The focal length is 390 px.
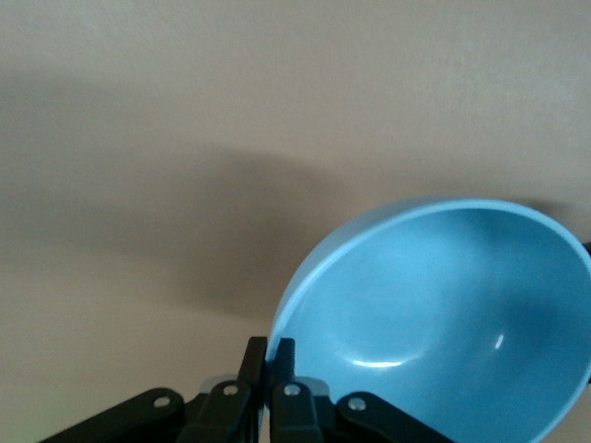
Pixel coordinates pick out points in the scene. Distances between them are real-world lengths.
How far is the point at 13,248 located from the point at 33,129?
9.9 centimetres

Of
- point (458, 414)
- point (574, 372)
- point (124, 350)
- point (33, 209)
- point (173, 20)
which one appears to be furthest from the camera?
point (124, 350)

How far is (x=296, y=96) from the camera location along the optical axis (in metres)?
0.278

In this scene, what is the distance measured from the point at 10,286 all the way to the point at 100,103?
175 mm

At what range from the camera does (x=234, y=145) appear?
28.8 cm

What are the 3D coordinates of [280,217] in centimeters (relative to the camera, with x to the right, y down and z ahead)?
(-1.1, -0.3, 30.6)

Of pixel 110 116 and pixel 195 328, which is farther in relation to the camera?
pixel 195 328

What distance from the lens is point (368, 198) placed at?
0.988 feet

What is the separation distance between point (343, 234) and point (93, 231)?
9.64 inches

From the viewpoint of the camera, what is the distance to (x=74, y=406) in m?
0.360

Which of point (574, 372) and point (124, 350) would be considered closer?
point (574, 372)

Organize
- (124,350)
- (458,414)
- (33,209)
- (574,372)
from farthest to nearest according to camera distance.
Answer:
(124,350), (33,209), (458,414), (574,372)

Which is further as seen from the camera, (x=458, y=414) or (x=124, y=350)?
(x=124, y=350)

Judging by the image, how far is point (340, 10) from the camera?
261mm

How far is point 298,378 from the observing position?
13.3 cm

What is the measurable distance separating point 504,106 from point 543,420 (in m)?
0.213

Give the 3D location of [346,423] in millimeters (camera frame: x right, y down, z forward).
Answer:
(14, 55, 105)

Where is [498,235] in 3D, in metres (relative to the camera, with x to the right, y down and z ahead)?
(0.084, 0.006, 0.161)

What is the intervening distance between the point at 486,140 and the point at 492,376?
180mm

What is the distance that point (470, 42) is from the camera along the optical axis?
268 millimetres

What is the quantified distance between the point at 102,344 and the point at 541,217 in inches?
13.58

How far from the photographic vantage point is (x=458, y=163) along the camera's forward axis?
0.294 meters

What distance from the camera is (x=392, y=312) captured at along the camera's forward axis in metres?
0.188
